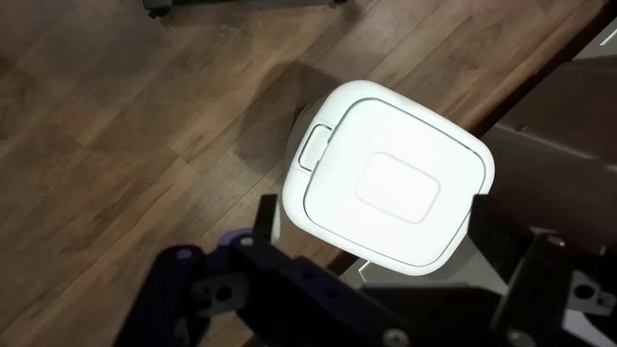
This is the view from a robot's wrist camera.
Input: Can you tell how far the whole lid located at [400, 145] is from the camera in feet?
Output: 2.1 feet
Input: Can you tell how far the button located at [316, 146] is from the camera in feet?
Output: 2.1 feet
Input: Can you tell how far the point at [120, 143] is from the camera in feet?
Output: 3.9 feet
